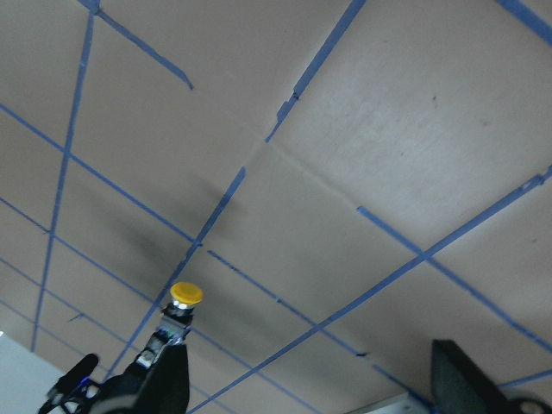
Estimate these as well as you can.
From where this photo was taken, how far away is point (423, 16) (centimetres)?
34 centimetres or so.
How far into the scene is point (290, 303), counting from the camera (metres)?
It's 0.64 metres away.
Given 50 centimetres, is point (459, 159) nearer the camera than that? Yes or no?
yes
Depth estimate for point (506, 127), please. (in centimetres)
Estimated at 37 centimetres.
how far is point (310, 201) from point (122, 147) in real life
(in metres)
It comes to 0.28 metres.
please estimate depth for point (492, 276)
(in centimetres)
About 48 centimetres.
